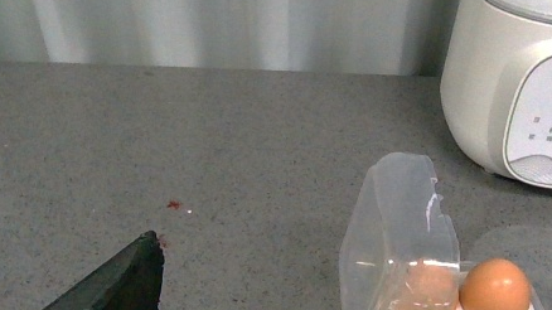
Prompt: Is the arm lined up on the box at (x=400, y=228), give or take 3.7 cm? (Y/N)
Response: N

Prompt: What is the forward (approach-axis) distance from the jaw tips to the box? Reply in plain English.
Response: Still 8.7 cm.

